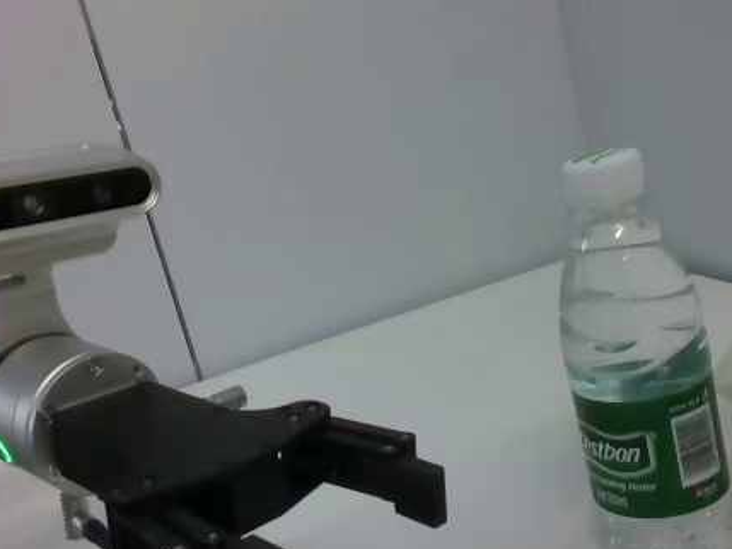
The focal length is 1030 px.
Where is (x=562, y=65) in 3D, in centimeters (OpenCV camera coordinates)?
(17.5, -18.6, 91.6)

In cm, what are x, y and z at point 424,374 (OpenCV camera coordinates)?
(4.2, 7.2, 74.3)

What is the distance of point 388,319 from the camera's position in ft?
2.923

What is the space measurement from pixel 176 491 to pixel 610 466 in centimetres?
18.7

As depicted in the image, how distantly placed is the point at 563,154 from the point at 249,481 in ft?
2.130

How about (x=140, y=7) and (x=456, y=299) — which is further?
(x=456, y=299)

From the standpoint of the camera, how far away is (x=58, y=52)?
0.775 metres

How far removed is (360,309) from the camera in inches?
35.17

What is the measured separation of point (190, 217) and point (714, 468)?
51.2 centimetres

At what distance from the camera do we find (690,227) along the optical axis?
0.816 metres

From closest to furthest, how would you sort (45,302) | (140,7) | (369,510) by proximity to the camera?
(45,302) → (369,510) → (140,7)

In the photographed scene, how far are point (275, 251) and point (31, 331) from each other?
44.0 centimetres

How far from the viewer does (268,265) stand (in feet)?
2.819

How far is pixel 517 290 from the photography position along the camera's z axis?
2.903ft

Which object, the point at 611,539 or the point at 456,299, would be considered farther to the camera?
the point at 456,299

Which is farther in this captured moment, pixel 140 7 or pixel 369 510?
pixel 140 7

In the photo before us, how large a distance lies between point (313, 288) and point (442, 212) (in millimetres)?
134

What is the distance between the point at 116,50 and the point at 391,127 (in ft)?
0.753

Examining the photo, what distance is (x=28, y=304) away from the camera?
422 mm

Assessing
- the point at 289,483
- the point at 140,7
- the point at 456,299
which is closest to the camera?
the point at 289,483

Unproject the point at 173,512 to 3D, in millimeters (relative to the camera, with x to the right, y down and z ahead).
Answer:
(-61, 75, 331)

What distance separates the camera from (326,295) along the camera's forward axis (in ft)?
2.888

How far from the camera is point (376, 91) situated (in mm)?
864
